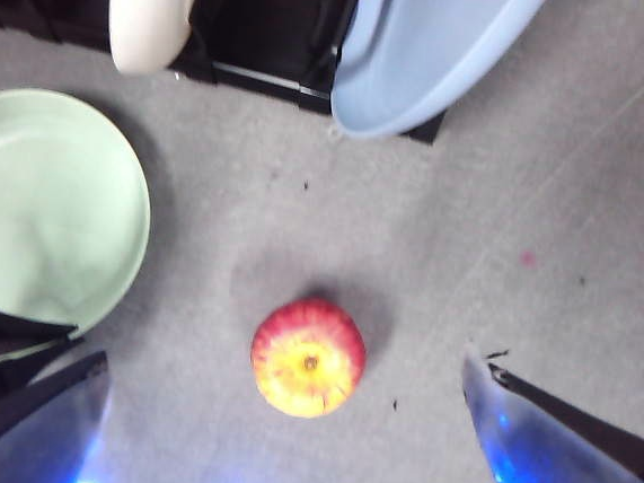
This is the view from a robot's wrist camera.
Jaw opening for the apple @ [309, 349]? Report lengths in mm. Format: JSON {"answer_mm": 66}
